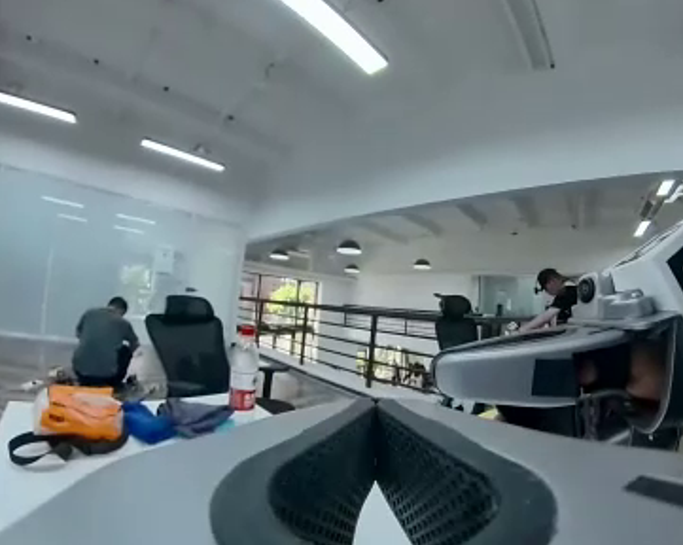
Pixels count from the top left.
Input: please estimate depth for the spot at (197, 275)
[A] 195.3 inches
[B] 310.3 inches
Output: A
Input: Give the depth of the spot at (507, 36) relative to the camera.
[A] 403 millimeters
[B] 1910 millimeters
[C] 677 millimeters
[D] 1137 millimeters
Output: B
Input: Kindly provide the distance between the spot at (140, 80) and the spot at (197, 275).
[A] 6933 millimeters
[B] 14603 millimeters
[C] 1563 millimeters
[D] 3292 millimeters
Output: D
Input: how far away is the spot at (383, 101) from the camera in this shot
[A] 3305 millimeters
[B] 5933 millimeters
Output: A
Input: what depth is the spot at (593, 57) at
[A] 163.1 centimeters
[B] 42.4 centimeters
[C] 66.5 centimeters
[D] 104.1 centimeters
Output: A
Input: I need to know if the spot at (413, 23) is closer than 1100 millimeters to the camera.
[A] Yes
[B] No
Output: B
